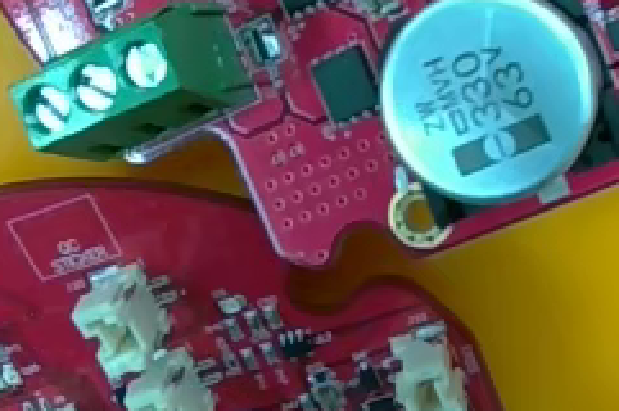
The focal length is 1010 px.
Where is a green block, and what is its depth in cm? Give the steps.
Location: (183, 62)
Endpoints: (28, 135), (234, 43)
Size in pixels = sqrt((234 - 28)^2 + (135 - 43)^2) = 226 px
True size ≈ 2.0 cm
Distance from the camera = focal length * true size / size in pixels = 1010 * 2.0 / 226 = 8.9 cm
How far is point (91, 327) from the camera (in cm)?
9.7
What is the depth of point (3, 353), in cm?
10.7
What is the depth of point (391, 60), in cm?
7.4
